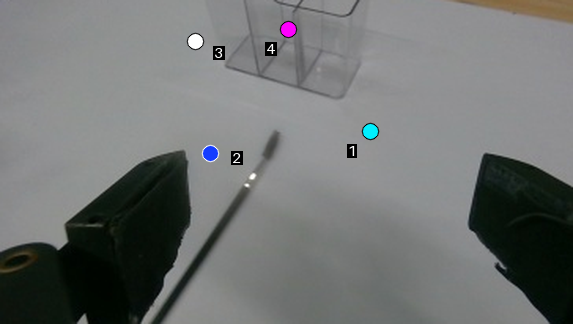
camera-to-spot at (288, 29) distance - 264 mm
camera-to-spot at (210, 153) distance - 286 mm
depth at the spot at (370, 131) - 284 mm
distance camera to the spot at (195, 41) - 367 mm
